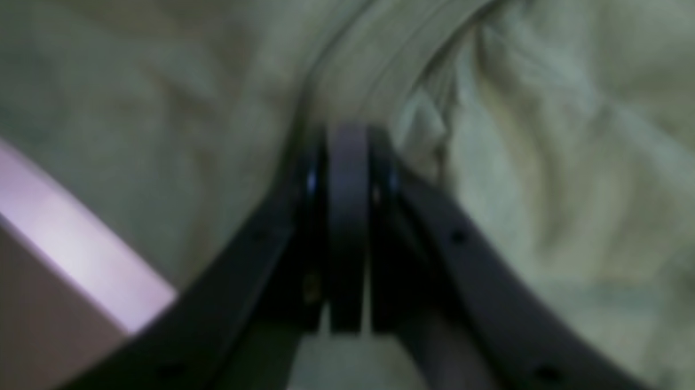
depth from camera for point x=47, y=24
9.0 inches, roughly.
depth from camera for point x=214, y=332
2.5 inches, roughly.
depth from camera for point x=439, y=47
6.1 inches, roughly.
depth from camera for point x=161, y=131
8.3 inches, roughly.
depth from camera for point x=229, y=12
7.6 inches, roughly.
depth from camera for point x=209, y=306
2.7 inches, roughly.
